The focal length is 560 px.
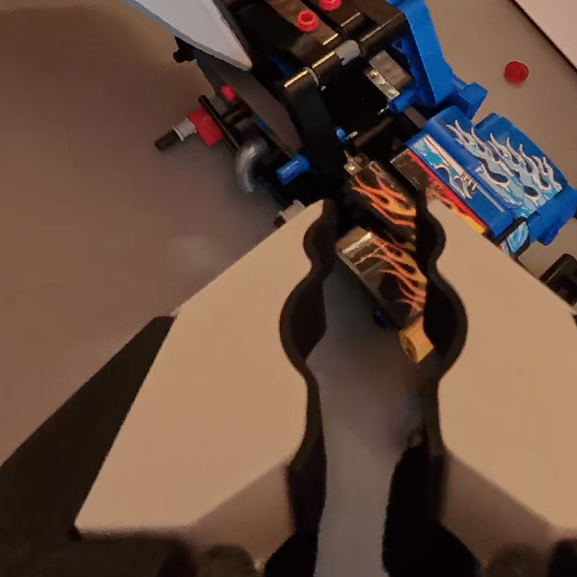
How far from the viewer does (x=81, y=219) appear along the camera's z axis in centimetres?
24.2

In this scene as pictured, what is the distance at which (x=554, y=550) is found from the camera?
0.060 metres

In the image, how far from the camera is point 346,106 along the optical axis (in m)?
0.169

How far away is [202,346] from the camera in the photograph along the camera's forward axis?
0.091m

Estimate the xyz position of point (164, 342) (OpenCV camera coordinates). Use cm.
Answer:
(-1.8, 0.8, 9.2)

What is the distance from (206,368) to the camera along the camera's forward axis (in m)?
0.087

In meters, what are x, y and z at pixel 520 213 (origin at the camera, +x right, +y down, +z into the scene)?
(0.069, -0.023, 0.157)

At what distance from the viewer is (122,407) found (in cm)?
8.2

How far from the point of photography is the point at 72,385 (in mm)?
216

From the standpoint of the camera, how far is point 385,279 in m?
0.158

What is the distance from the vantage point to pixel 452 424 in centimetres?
7.4
